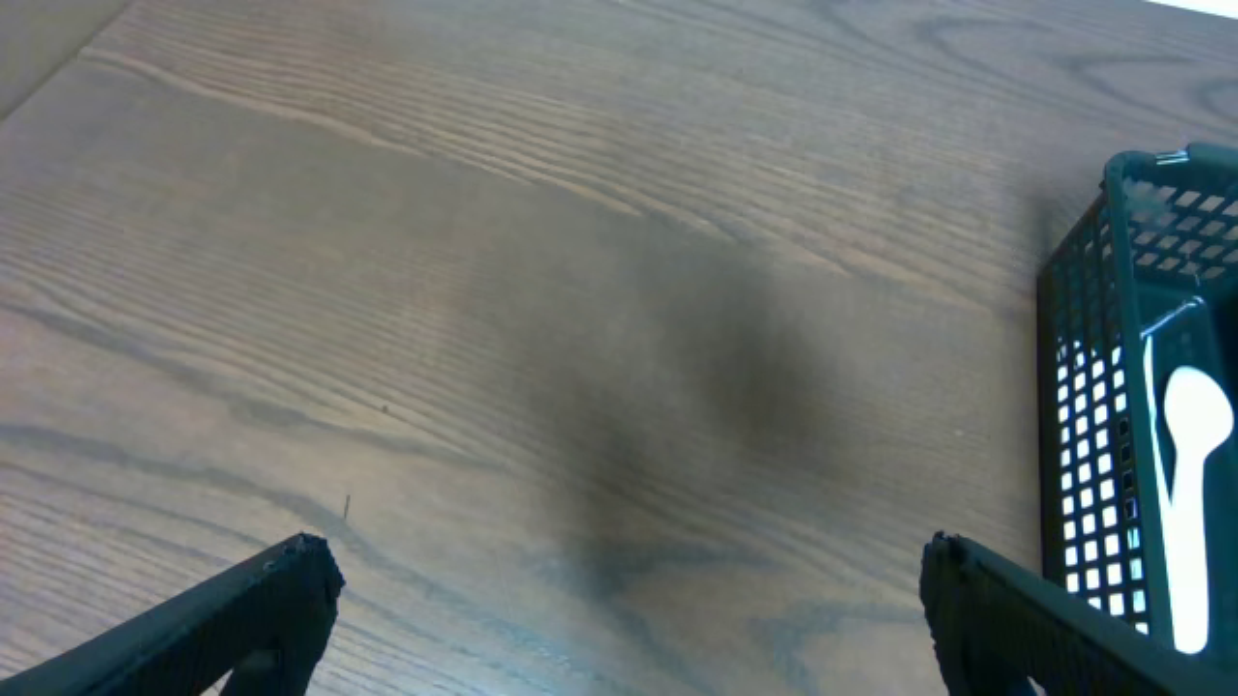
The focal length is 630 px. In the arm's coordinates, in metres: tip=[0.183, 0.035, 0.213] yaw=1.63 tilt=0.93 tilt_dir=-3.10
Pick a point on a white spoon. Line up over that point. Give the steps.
White spoon: pixel (1196, 403)
Going straight down, the gripper lands at: (609, 638)
Offset right in the picture ≈ 0.325 m
Offset up in the picture ≈ 0.122 m
Picture right, in the arm's axes = (cos(yaw), sin(yaw)) = (cos(1.63), sin(1.63)) = (-0.059, 0.998)
Picture up, in the arm's axes = (-sin(yaw), cos(yaw)) = (-0.998, -0.059)
Move = offset right · picture right + offset up · picture up = 0.325 · (-0.059, 0.998) + 0.122 · (-0.998, -0.059) = (-0.141, 0.317) m
New position = tip + move = (0.183, 0.035) + (-0.141, 0.317) = (0.042, 0.352) m
Length of the move = √((-0.141)² + 0.317²) = 0.347 m
Lined up to begin with (within 0.02 m)? 0.347 ≥ 0.02, so no
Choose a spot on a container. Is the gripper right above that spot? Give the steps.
Container: pixel (1175, 261)
Going straight down, the gripper lands at: (609, 638)
Offset right in the picture ≈ 0.328 m
Offset up in the picture ≈ 0.203 m
Picture right, in the arm's axes = (cos(yaw), sin(yaw)) = (cos(1.63), sin(1.63)) = (-0.059, 0.998)
Picture up, in the arm's axes = (-sin(yaw), cos(yaw)) = (-0.998, -0.059)
Move = offset right · picture right + offset up · picture up = 0.328 · (-0.059, 0.998) + 0.203 · (-0.998, -0.059) = (-0.222, 0.315) m
New position = tip + move = (0.183, 0.035) + (-0.222, 0.315) = (-0.039, 0.350) m
Length of the move = √((-0.222)² + 0.315²) = 0.385 m
Lined up (within 0.02 m)? 0.385 ≥ 0.02, so no
